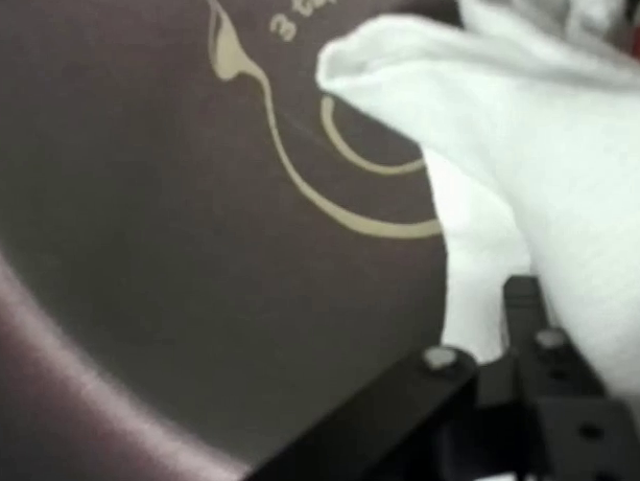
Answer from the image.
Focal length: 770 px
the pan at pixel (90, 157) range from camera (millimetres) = 197
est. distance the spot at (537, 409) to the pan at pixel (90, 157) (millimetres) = 136
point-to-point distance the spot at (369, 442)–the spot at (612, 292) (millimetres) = 46
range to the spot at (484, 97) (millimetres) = 132
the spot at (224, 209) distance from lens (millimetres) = 189
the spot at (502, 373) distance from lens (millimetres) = 120
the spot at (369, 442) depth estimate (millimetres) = 103
